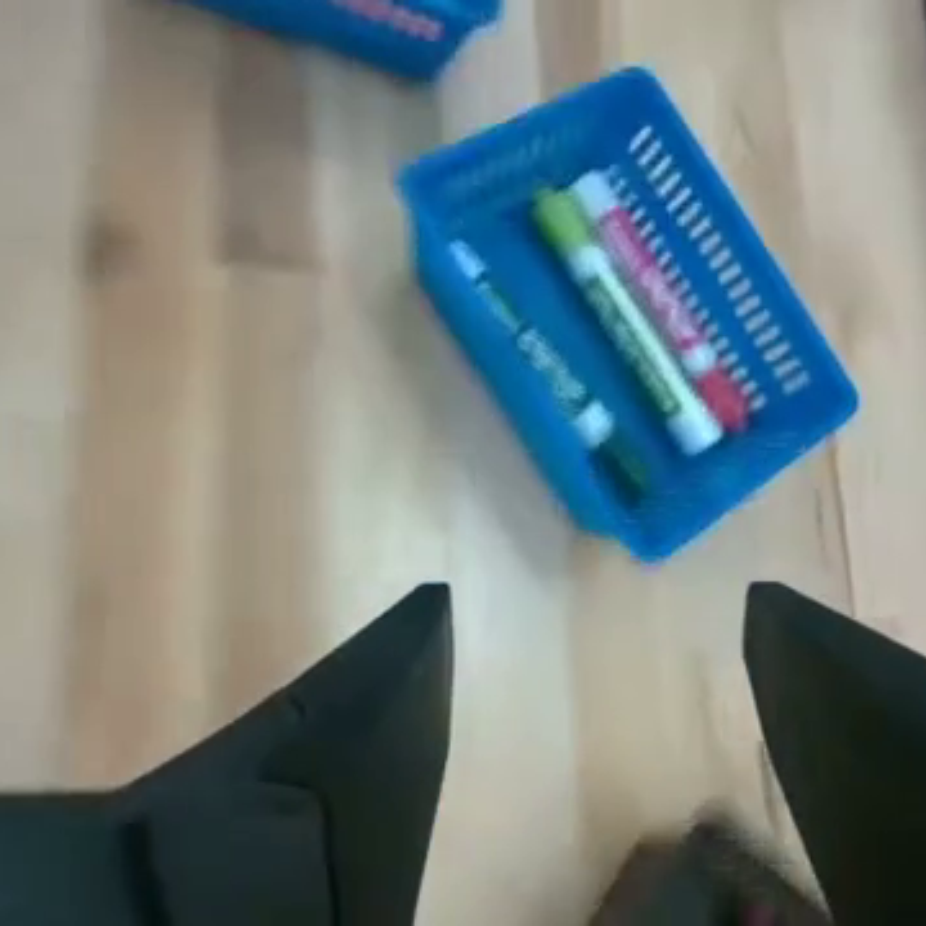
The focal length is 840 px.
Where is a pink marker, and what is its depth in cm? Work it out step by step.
Pixel: (623, 243)
Edge pixels: (581, 176), (742, 428)
Size in the image = sqrt((742 - 581)^2 + (428 - 176)^2) = 299 px
Physical size: about 12.0 cm
Depth = focal length * physical size / size in the image = 840 * 12.0 / 299 = 33.7 cm
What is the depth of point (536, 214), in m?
0.340
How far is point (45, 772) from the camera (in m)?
0.254
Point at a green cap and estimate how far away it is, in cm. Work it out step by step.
Pixel: (564, 227)
Edge pixels: (547, 191), (576, 248)
Size in the image = sqrt((576 - 547)^2 + (248 - 191)^2) = 64 px
Physical size: about 2.6 cm
Depth = focal length * physical size / size in the image = 840 * 2.6 / 64 = 34.1 cm
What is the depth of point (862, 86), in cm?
42.1
